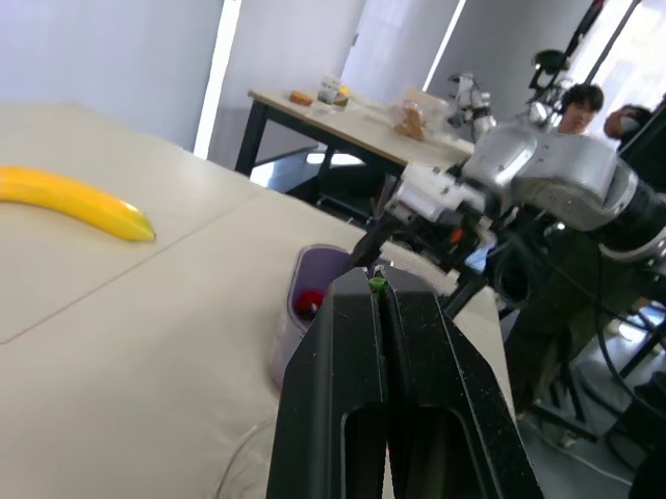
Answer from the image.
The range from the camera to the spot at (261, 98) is 117 centimetres.
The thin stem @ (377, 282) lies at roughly 8 centimetres from the camera.
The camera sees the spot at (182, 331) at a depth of 33 centimetres.
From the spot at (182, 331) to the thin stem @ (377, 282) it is 29 centimetres.
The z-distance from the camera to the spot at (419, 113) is 148 centimetres.
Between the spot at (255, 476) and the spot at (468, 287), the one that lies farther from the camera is the spot at (468, 287).
